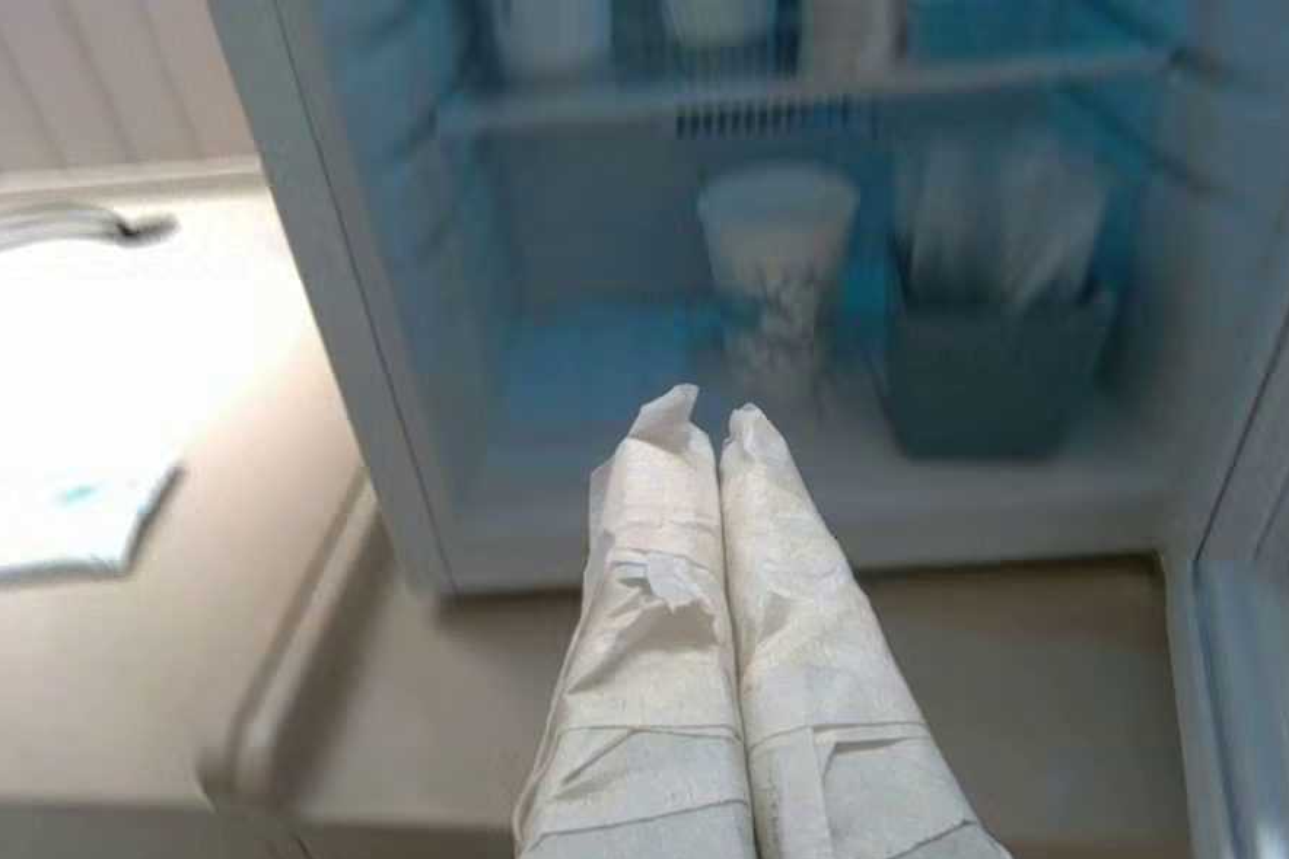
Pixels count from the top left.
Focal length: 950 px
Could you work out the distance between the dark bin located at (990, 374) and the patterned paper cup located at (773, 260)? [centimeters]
Roughly 11.2 centimeters.
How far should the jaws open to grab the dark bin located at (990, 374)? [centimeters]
roughly 8.6 centimeters
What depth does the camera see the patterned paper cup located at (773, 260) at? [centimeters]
Looks like 43.7 centimeters.
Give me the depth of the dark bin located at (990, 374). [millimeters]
Maybe 393 millimeters.
